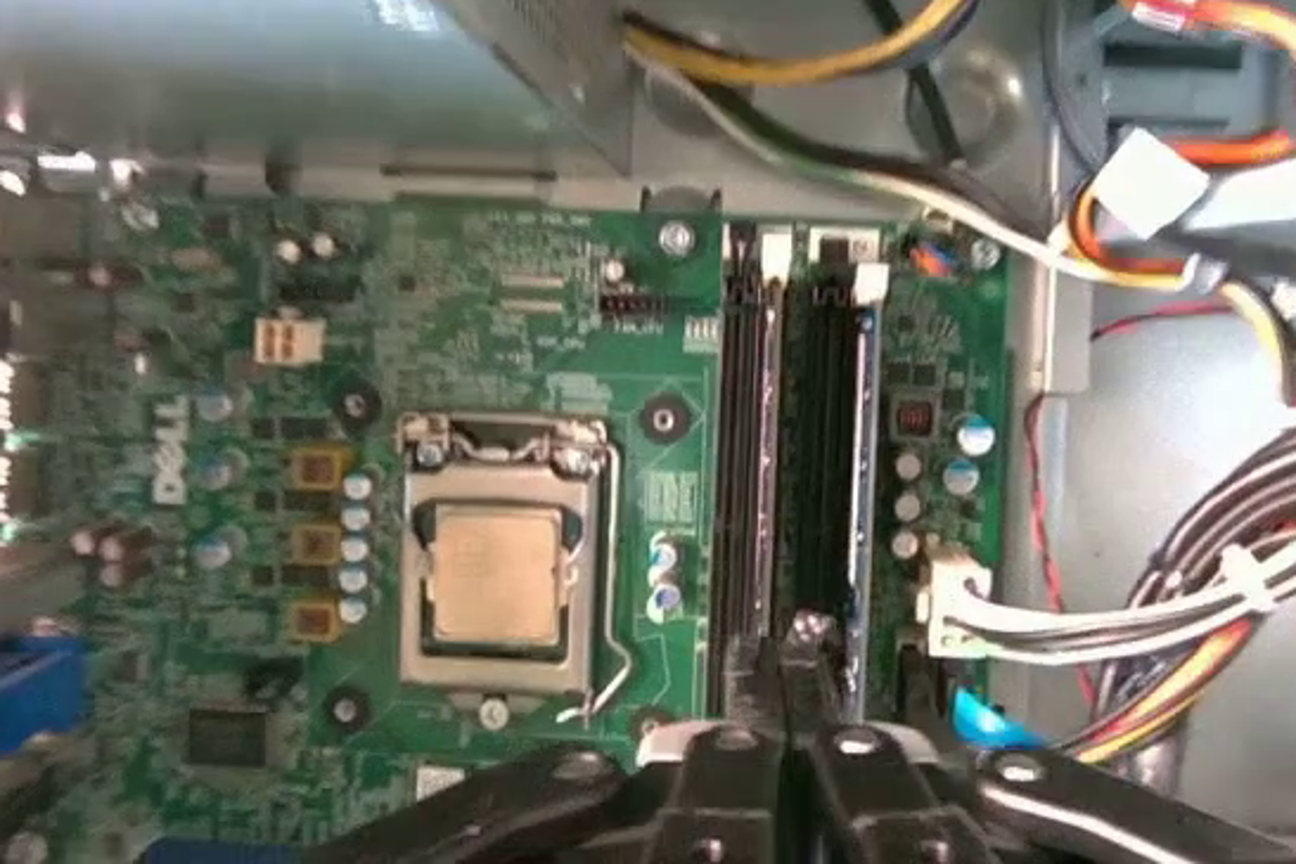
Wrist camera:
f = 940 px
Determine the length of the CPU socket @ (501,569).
Around 2.6 inches
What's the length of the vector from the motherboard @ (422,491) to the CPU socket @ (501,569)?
Around 1.0 inches
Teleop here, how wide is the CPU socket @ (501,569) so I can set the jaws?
Around 1.9 inches
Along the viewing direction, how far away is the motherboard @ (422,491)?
Around 8.8 inches
